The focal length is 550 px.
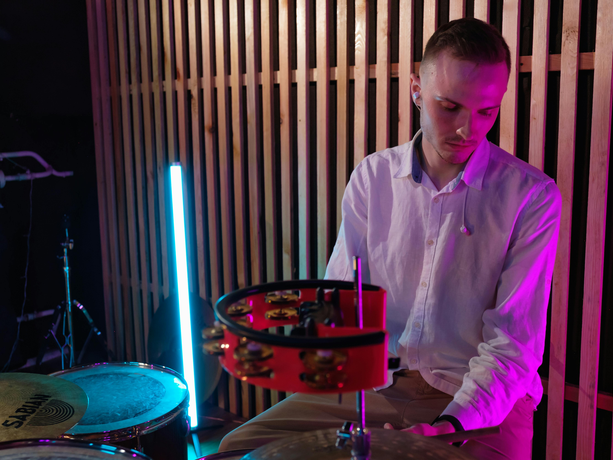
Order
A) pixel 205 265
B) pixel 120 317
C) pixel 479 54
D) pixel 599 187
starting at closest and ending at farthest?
pixel 479 54
pixel 599 187
pixel 205 265
pixel 120 317

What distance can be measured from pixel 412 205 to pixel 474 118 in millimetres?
331

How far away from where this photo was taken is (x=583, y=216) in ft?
5.86

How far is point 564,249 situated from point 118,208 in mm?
2661

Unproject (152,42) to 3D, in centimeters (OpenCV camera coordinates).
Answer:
(-86, -105, 307)

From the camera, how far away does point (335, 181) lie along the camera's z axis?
2.43 meters

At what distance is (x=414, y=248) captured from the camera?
1.62 m

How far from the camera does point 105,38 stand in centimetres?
338

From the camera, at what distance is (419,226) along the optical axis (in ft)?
5.32

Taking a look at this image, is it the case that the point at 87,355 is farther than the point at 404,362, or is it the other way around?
the point at 87,355

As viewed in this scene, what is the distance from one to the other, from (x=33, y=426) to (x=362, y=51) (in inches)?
66.8

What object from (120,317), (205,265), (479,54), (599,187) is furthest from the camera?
(120,317)

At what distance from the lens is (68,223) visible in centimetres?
345

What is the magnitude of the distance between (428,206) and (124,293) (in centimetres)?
253

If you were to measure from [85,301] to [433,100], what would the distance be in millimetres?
2995

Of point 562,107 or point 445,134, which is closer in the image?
point 445,134

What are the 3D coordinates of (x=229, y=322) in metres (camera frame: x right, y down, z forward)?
(-0.10, 0.12, 0.70)

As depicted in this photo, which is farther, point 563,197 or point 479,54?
point 563,197

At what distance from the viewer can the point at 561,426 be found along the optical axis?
74.7 inches

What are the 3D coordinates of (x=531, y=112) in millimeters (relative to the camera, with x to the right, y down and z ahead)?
(738, -385, 1810)

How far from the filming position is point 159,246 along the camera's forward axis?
327 cm

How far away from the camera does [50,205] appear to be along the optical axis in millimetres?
3418

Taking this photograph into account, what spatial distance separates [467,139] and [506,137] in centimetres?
52
